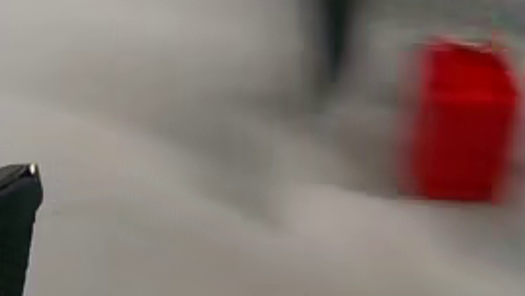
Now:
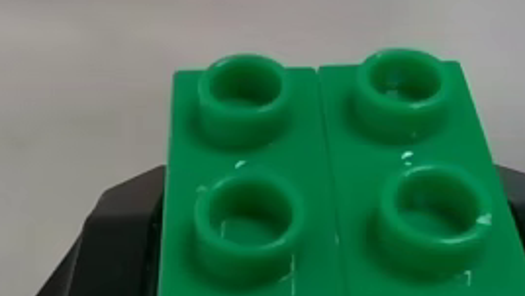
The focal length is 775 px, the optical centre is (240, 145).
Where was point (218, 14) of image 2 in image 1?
[426, 248]
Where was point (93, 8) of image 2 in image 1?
[344, 226]
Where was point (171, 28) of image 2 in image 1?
[393, 251]
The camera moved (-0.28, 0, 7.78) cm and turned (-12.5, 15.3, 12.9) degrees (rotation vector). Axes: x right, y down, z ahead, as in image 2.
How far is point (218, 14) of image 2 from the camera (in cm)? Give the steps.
Same point in image 1: (426, 248)
Lens distortion: small
With the camera's turn undone = (426, 248) rotated by (12.5, -15.3, -12.9) degrees = (215, 58)
Shift in y = 58 - 14 = 44 px
Pixels from centre = 58 - 145 = -87 px
Depth = (focal length * move down - pixels from centre * move ahead) / shift = (775 * 0 - (-87) * 7.78) / 44 = (0 - (-676.86)) / 44 = 676.86 / 44 = 15.4 cm
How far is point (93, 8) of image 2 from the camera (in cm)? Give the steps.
Same point in image 1: (344, 226)
Lens distortion: small
With the camera's turn undone = (344, 226) rotated by (12.5, -15.3, -12.9) degrees = (133, 55)
Shift in y = 55 - 8 = 47 px
Pixels from centre = 55 - 145 = -90 px
Depth = (focal length * move down - pixels from centre * move ahead) / shift = (775 * 0 - (-90) * 7.78) / 47 = (0 - (-700.2)) / 47 = 700.2 / 47 = 14.9 cm
